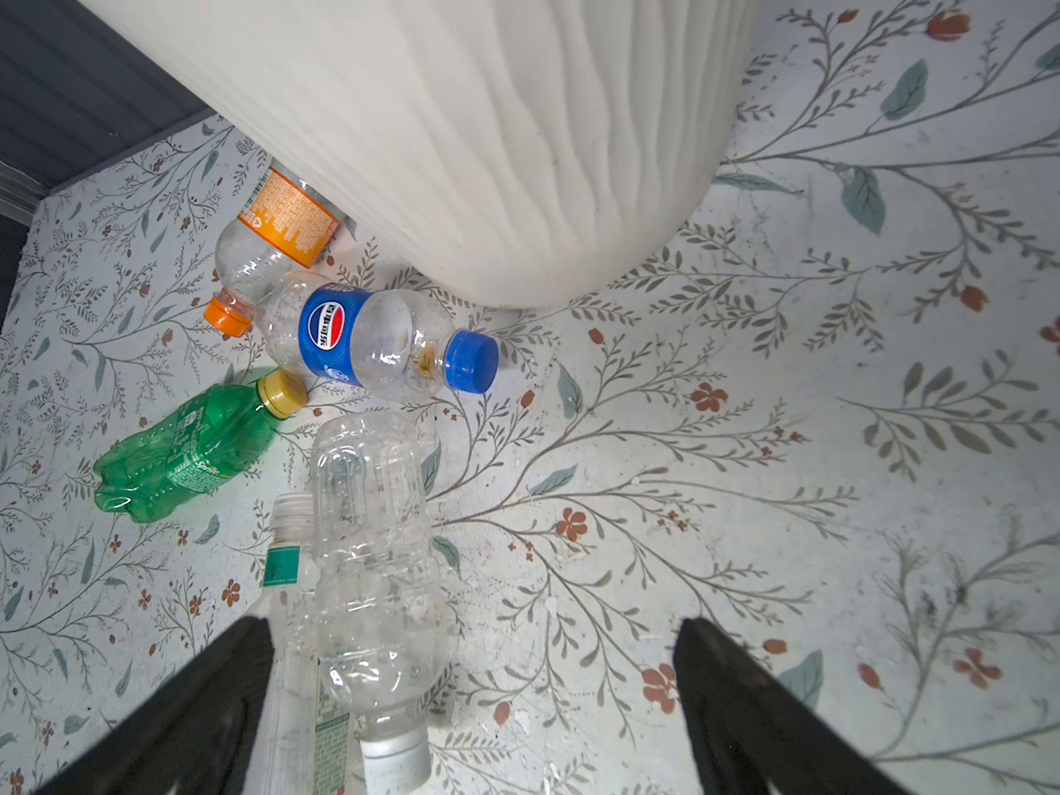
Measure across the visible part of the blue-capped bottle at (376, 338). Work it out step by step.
Real span ≈ 5.3 cm
Endpoints: (363, 387), (391, 290)
Span in the image = √((391 - 363)² + (387 - 290)²) = 101 px
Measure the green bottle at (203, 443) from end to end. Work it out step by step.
Real span ≈ 16.1 cm
Endpoints: (98, 507), (301, 385)
Span in the image = √((301 - 98)² + (507 - 385)²) = 237 px
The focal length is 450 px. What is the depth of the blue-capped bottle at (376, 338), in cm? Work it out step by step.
Depth = focal length · real span / span in the image = 450 · 5.3 / 101 = 23.6 cm
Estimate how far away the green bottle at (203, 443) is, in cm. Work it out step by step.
Depth = focal length · real span / span in the image = 450 · 16.1 / 237 = 30.6 cm
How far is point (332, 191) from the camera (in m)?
0.180
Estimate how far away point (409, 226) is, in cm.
18.8
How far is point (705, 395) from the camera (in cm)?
22.0
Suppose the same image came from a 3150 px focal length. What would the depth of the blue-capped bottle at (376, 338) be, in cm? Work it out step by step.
Depth = focal length · real span / span in the image = 3150 · 5.3 / 101 = 165.3 cm
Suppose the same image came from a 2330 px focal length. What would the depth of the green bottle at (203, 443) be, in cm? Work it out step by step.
Depth = focal length · real span / span in the image = 2330 · 16.1 / 237 = 158.3 cm
